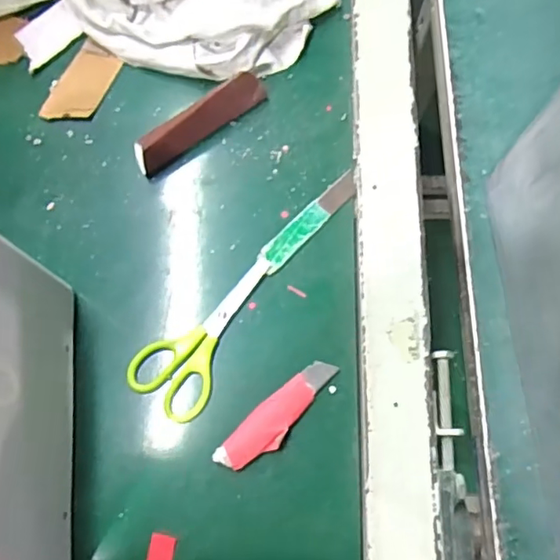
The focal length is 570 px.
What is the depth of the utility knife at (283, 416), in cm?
39.4
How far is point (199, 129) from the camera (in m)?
0.443
